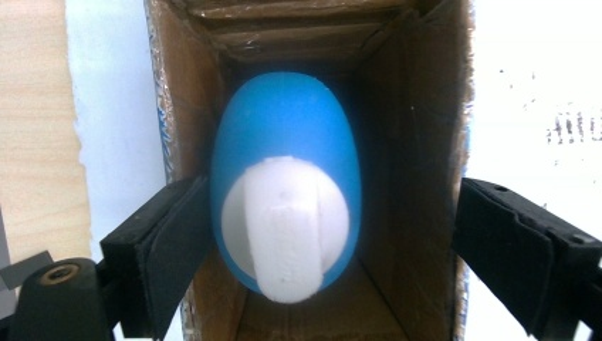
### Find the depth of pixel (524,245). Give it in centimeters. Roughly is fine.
7

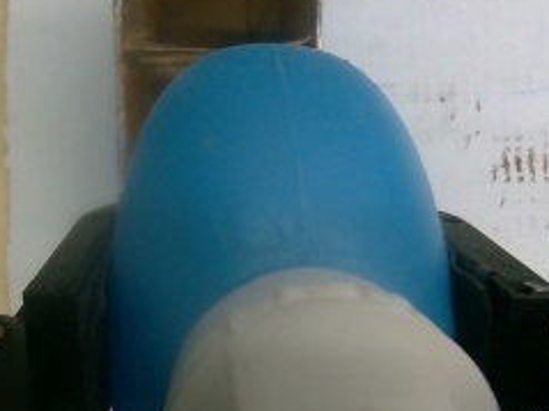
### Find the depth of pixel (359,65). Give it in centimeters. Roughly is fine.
43

